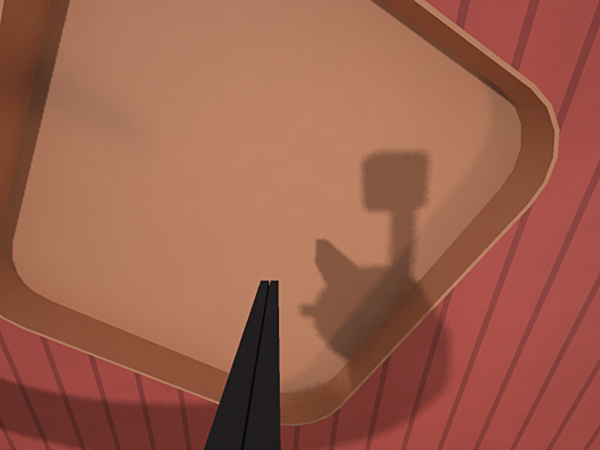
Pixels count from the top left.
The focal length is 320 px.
Using depth, how far is the tray located at (252,179) from pixel (243,5)? Use centimeters. Tell me briefly.
Around 8.9 cm, point to point.

In this picture, how far from the camera is pixel (140,154)? Use centimeters. Answer in a sentence.
Its depth is about 19.2 cm.

Estimate the camera's range to the tray located at (252,179). Use centimeters. Tell me briefly.
19.7 cm from the camera.

